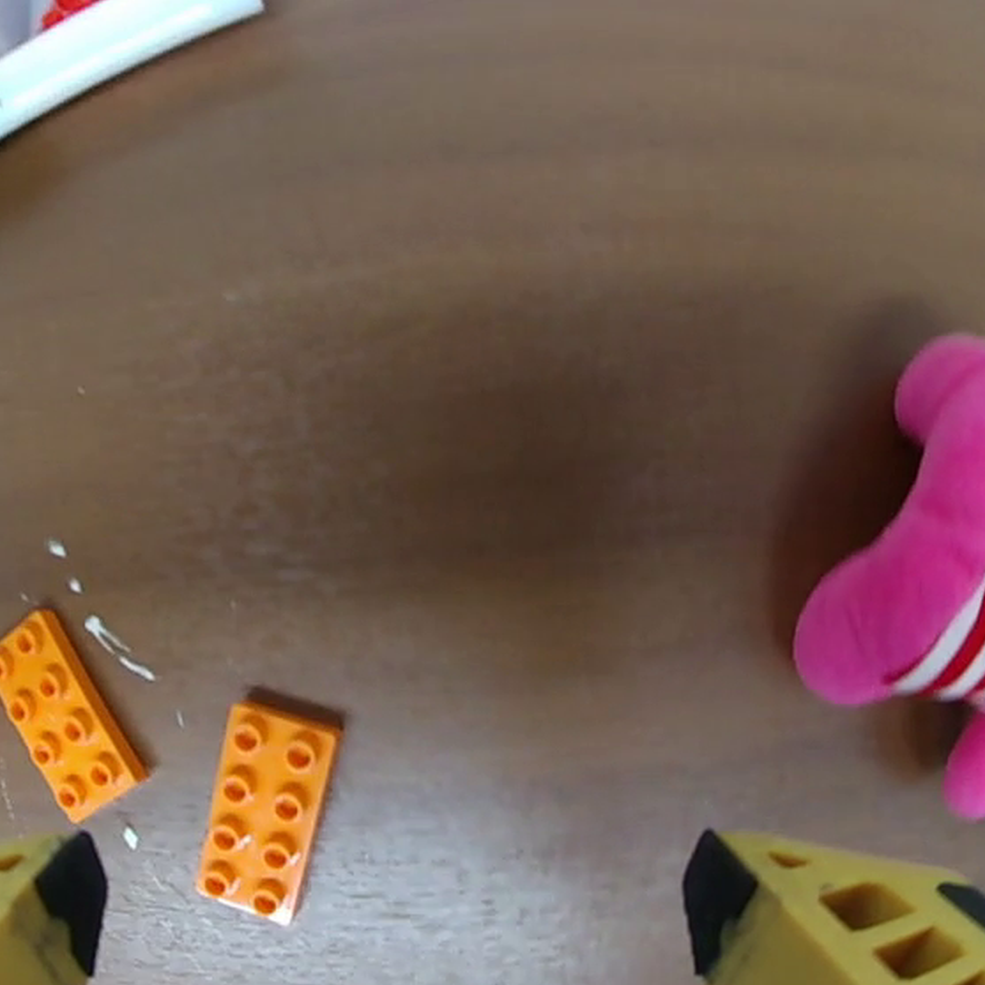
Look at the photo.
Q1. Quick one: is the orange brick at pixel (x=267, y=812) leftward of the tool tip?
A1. yep

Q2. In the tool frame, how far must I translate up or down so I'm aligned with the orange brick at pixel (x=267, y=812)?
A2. 8.1cm down

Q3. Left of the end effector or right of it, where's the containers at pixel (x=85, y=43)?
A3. left

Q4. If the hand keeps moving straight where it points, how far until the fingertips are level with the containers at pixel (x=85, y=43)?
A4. ~20.2cm

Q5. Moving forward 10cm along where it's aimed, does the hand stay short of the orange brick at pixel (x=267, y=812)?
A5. nope

